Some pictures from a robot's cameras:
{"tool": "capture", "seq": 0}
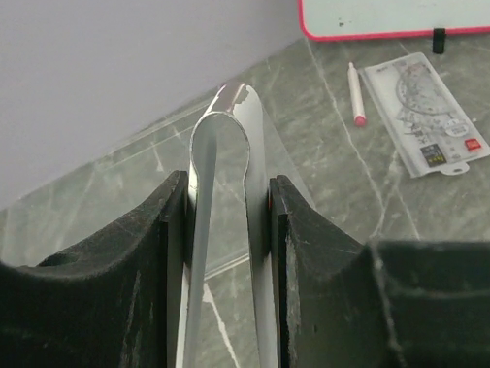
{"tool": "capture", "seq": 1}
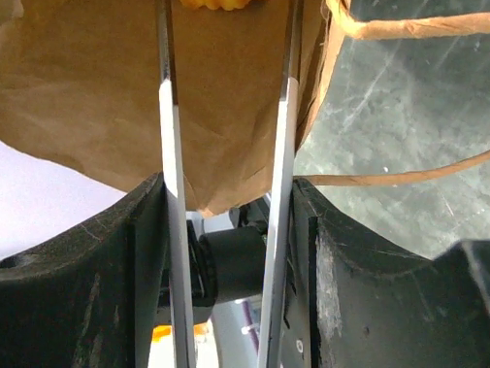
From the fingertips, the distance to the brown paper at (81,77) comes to 0.106 metres.
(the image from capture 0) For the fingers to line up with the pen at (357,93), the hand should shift 0.139 metres to the right.
